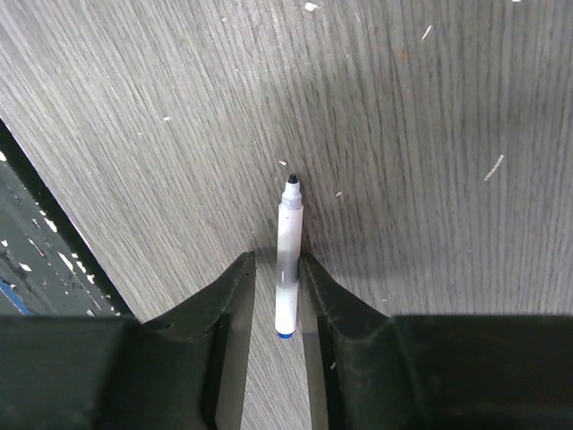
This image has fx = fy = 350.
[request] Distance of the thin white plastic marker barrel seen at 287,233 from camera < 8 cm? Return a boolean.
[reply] false
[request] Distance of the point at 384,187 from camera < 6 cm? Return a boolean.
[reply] false
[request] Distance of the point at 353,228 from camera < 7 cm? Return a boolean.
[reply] false
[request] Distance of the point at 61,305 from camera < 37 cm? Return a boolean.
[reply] true
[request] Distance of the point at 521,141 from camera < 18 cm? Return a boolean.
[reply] true
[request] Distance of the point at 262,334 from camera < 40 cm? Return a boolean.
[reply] true
